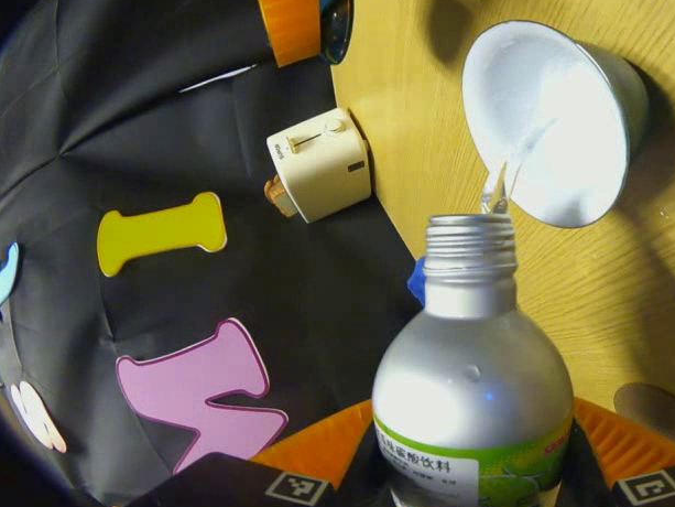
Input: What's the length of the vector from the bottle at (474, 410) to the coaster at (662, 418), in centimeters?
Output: ~23.2 cm.
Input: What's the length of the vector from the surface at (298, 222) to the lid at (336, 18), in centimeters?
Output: ~57.2 cm.
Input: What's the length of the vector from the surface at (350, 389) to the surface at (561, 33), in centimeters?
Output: ~58.6 cm.
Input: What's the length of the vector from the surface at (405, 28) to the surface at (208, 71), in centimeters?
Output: ~53.2 cm.
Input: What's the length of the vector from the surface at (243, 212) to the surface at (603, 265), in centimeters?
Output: ~67.0 cm.
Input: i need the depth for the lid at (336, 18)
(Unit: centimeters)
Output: ~15.2 cm.
